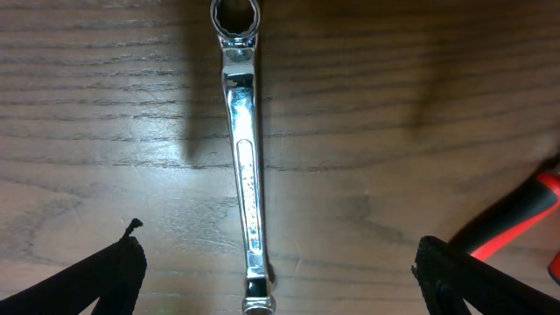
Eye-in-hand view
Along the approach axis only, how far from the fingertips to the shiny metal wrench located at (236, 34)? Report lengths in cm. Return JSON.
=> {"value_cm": 2.4}
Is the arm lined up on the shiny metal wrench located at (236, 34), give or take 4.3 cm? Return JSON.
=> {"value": false}
